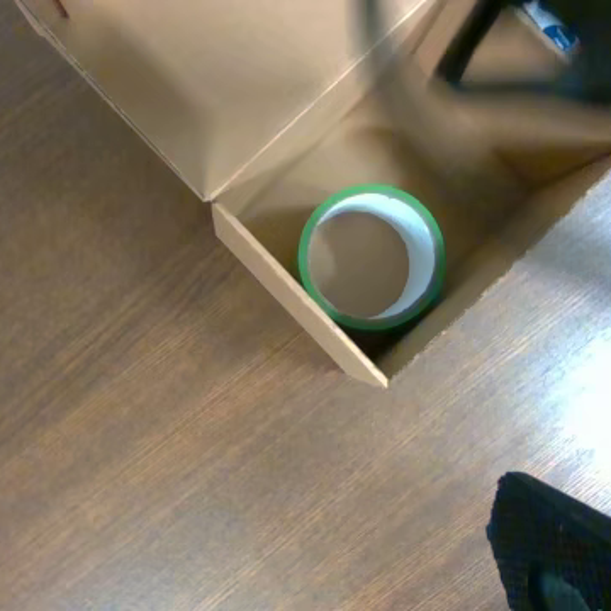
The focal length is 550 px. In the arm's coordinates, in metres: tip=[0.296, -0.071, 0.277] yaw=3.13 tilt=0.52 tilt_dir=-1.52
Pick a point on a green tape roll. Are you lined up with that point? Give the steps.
Green tape roll: pixel (377, 201)
Where the gripper would land: (244, 381)
Gap right in the image ≈ 0.086 m
Gap up in the image ≈ 0.119 m
Image right, in the arm's axes = (cos(yaw), sin(yaw)) = (cos(3.13), sin(3.13)) = (-1.000, 0.012)
Image up, in the arm's axes = (-sin(yaw), cos(yaw)) = (-0.012, -1.000)
Move = gap right × image right + gap up × image up = 0.086 × (-1.000, 0.012) + 0.119 × (-0.012, -1.000) = (-0.087, -0.118) m
Goal = tip + move = (0.296, -0.071) + (-0.087, -0.118) = (0.209, -0.189) m
Length of the move = √((-0.087)² + (-0.118)²) = 0.147 m
Lined up (within 0.02 m)? 0.147 ≥ 0.02, so no
